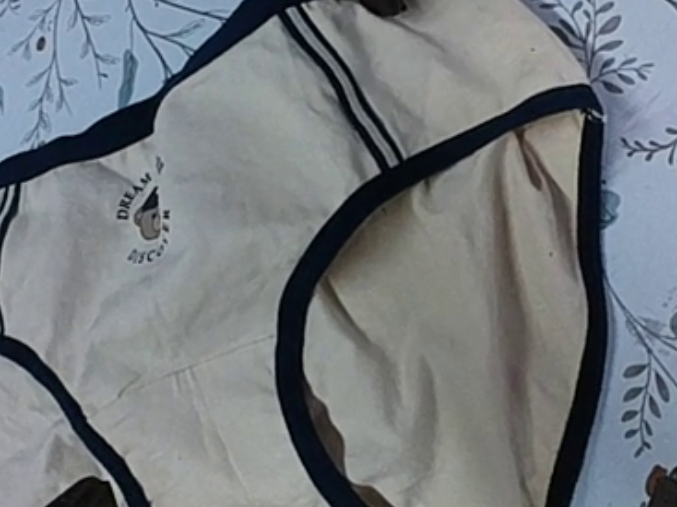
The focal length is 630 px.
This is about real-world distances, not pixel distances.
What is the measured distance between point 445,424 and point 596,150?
0.096m

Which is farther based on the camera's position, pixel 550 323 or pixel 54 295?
pixel 54 295

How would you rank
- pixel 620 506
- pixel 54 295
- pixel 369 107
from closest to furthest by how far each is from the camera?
pixel 620 506 < pixel 369 107 < pixel 54 295

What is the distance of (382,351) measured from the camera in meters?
0.190

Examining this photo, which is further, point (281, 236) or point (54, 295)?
point (54, 295)

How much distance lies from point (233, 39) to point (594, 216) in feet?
0.440

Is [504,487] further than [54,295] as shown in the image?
No

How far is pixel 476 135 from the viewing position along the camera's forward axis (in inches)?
7.48

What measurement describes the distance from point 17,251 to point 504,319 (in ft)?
0.618

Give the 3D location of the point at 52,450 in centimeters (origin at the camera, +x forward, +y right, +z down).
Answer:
(21.0, -10.6, 7.4)

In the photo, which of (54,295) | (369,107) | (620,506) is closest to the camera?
(620,506)

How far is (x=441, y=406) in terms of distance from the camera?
0.597ft

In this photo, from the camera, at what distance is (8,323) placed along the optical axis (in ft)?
0.745

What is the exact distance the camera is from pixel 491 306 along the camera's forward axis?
0.185m

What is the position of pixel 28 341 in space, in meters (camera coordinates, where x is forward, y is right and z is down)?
(0.223, -0.120, 0.036)

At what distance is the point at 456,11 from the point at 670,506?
0.167 metres

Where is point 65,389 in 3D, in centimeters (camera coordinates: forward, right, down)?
(21.4, -10.0, 5.1)

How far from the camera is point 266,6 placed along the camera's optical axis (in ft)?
0.660

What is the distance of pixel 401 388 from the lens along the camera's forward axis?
186mm

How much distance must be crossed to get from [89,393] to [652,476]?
0.187 metres

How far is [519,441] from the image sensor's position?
17.3 centimetres

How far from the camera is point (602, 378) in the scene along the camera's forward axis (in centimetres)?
17.1

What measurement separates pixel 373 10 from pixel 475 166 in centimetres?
6.3
